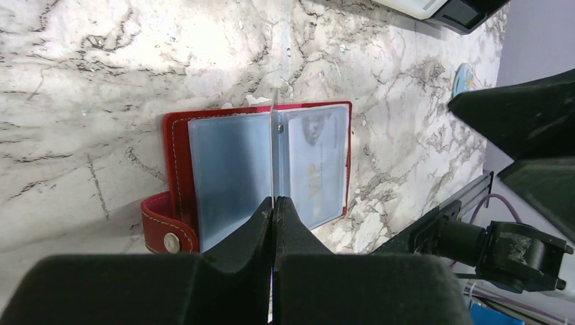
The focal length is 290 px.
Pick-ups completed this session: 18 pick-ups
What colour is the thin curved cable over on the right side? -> The thin cable is purple.
The spot located at (315, 159) vs the spot at (115, 16): is the first one farther from the camera? Write 1 for yes and 0 for no. -> 1
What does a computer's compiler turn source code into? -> Machine code or another lower-level form
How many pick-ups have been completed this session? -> 18 pick-ups have been completed this session.
From where this photo was taken, how far away is the open card holder located at (178, 156)? -> Maybe 15.1 centimeters.
need distance the open card holder located at (178, 156) to the spot located at (315, 159) -> That's roughly 10.4 centimeters.
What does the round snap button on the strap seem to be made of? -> It seems to be made of metal.
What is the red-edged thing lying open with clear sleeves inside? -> An open card holder
Quick one: depth of the spot at (101, 203)? -> The camera is 13.6 centimeters from the spot at (101, 203).
